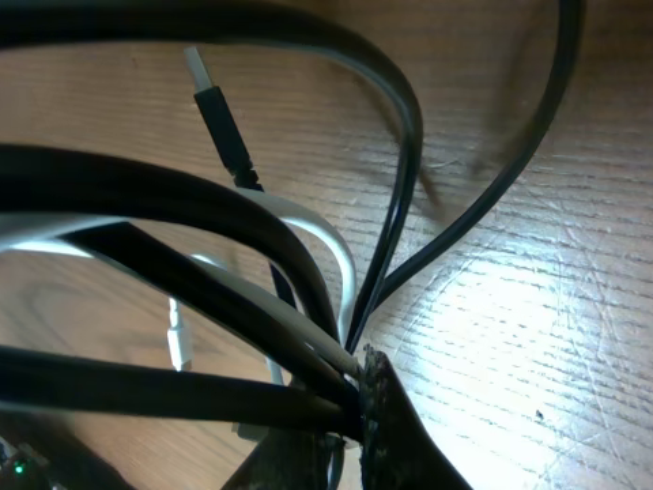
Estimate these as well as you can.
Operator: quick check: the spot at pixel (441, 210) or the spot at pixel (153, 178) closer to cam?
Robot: spot at pixel (153, 178)
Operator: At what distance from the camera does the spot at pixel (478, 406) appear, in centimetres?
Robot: 16.5
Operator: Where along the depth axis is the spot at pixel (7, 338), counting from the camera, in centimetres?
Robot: 40.8
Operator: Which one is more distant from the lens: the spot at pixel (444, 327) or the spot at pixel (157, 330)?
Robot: spot at pixel (157, 330)
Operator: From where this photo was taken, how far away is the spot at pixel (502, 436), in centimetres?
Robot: 16.4
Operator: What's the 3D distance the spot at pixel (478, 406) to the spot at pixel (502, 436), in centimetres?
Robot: 1.4
